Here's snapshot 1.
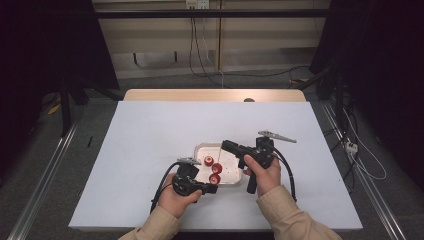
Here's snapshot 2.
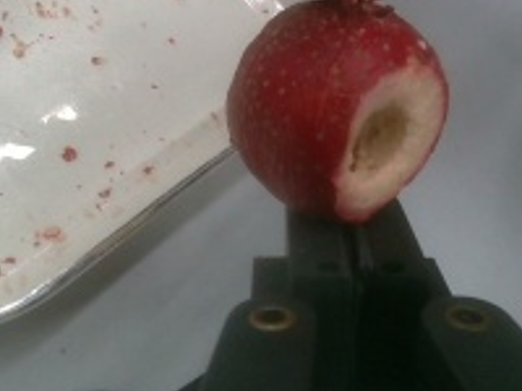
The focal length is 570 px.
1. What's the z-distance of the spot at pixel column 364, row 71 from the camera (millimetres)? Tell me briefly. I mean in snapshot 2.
76 millimeters from the camera.
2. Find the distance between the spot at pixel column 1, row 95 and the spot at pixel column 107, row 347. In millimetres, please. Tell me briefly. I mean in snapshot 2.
58 millimeters
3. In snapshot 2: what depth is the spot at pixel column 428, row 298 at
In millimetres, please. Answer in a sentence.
It's roughly 78 millimeters from the lens.
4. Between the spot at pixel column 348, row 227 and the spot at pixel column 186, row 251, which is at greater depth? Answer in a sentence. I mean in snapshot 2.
That would be the spot at pixel column 186, row 251.
